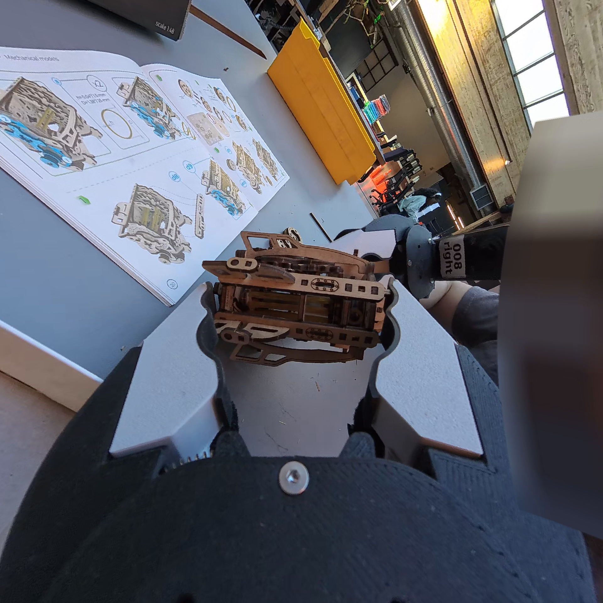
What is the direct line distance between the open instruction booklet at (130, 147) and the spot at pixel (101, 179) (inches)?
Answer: about 1.5 inches
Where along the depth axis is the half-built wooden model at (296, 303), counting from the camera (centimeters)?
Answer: about 13.0 centimeters
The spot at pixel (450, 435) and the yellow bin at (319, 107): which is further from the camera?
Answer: the yellow bin at (319, 107)
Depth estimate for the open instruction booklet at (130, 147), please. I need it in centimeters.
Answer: about 16.2 centimeters
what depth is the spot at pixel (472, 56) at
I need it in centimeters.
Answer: about 496.4 centimeters
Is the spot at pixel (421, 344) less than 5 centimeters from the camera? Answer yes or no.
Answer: no
